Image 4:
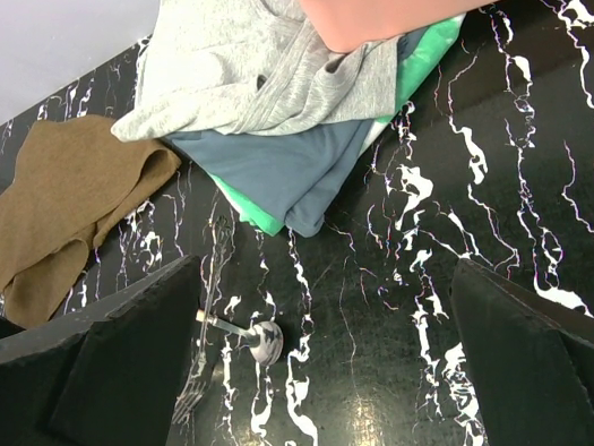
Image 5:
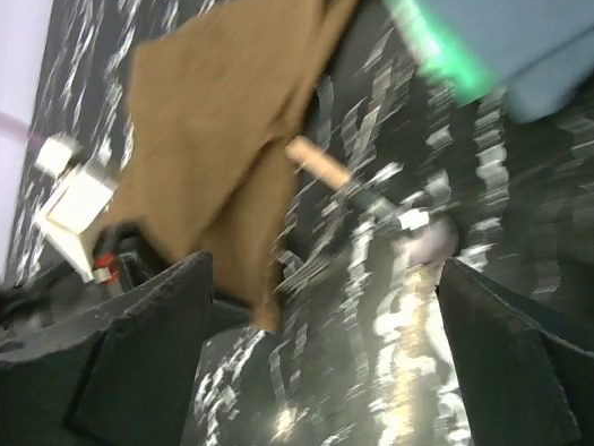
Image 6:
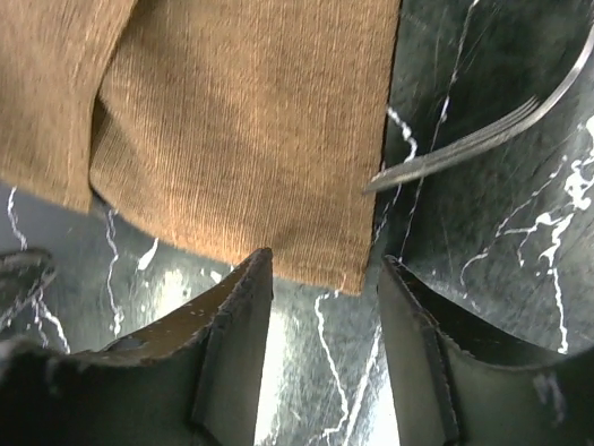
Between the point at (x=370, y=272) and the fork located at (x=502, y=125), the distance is 6.5 cm.
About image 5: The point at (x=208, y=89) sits 45.8 cm from the camera.
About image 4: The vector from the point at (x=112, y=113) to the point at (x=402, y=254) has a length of 47.9 cm.
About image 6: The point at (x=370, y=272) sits 15.5 cm from the camera.
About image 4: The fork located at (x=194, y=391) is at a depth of 43.6 cm.
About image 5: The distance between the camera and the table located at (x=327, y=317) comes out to 35.0 cm.
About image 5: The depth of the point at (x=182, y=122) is 47.7 cm.
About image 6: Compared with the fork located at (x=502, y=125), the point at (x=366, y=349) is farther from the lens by 4.9 cm.
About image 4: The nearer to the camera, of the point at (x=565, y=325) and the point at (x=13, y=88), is the point at (x=565, y=325).
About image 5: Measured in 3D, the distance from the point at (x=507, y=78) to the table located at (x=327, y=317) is 21.3 cm.
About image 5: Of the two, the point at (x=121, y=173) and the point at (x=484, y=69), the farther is the point at (x=121, y=173).
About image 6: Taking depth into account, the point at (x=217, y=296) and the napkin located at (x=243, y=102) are 6.7 cm apart.
